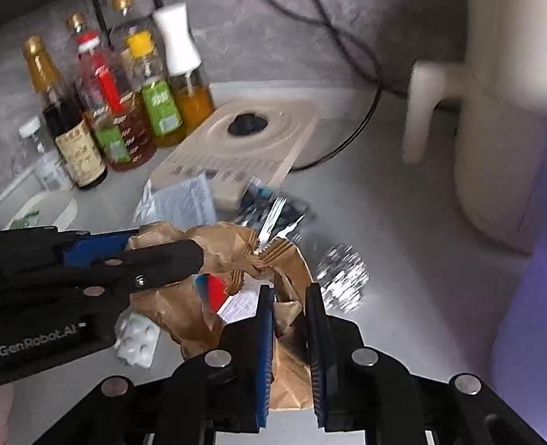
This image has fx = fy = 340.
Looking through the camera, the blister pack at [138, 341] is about 26.8 cm away.
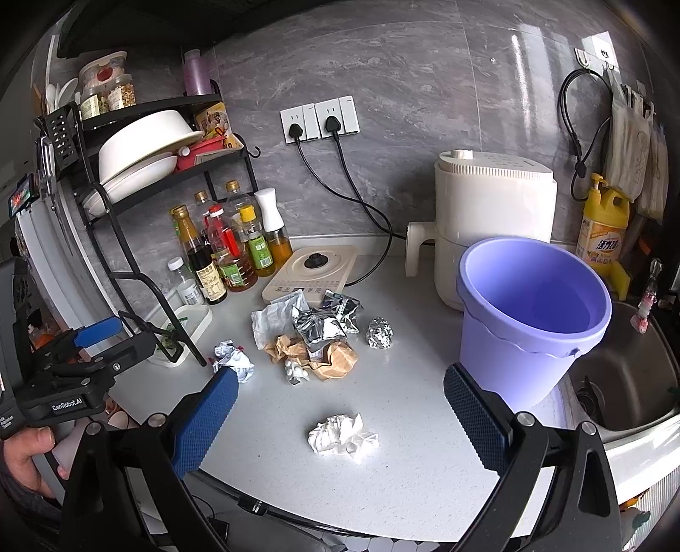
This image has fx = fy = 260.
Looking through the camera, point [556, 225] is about 45.2 cm away.
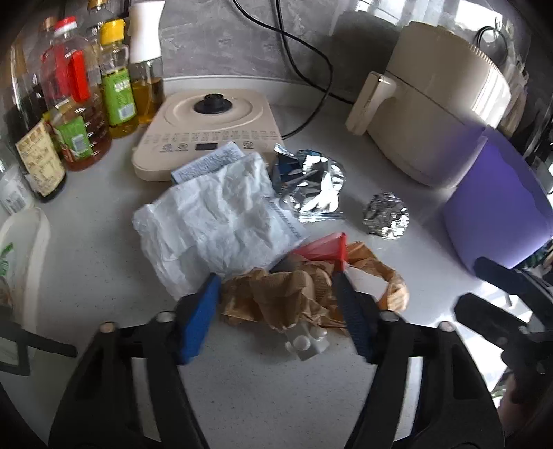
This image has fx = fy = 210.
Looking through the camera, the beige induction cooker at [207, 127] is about 23.1 cm away.
